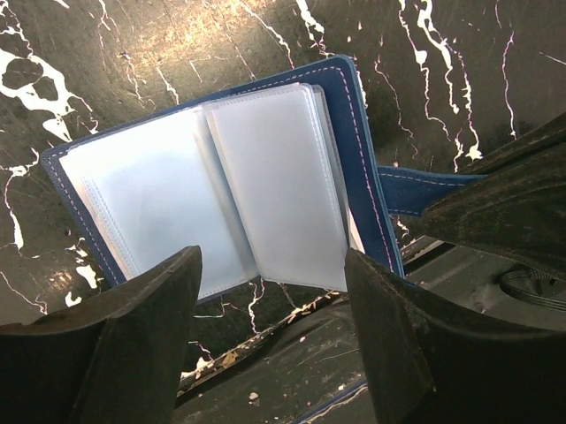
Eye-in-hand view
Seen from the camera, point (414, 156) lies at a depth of 8 inches.
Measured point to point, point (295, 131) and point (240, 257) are 3 inches apart.
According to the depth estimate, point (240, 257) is 7 inches from the camera.
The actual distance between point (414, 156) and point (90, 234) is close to 7 inches.
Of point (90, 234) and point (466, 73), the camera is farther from point (466, 73).
